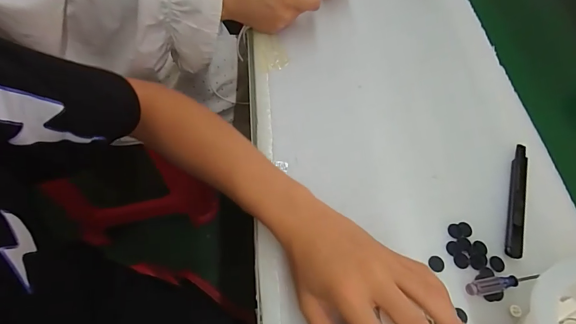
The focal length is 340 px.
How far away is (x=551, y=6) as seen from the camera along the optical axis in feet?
3.114

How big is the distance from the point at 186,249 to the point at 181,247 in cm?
1.3

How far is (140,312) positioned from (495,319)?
0.408 metres

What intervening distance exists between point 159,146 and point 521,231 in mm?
372

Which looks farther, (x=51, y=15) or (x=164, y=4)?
(x=164, y=4)

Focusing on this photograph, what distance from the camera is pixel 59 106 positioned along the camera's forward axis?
0.264m

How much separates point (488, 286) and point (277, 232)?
0.202m

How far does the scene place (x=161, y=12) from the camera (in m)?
0.375

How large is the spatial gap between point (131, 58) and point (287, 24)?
19.1 centimetres

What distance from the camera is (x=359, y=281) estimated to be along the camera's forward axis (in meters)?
0.232

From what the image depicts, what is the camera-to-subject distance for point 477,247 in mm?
338

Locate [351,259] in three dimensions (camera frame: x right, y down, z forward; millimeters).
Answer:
(45, 70, 242)

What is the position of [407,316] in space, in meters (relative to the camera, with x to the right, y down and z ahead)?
(0.077, 0.099, 0.219)

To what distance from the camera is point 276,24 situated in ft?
1.396

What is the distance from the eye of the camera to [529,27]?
1049 mm

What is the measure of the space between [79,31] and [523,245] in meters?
0.519

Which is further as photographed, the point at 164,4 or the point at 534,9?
the point at 534,9

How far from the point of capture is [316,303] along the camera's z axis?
0.838 ft

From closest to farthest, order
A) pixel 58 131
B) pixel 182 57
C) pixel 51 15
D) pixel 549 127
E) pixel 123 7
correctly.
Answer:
pixel 58 131, pixel 51 15, pixel 123 7, pixel 182 57, pixel 549 127

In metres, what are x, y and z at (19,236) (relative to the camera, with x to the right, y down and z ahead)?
(-0.202, 0.056, 0.256)

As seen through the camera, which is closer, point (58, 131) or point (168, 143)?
point (58, 131)

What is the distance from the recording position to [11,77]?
247 millimetres

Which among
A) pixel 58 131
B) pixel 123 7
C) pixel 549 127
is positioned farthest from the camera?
pixel 549 127
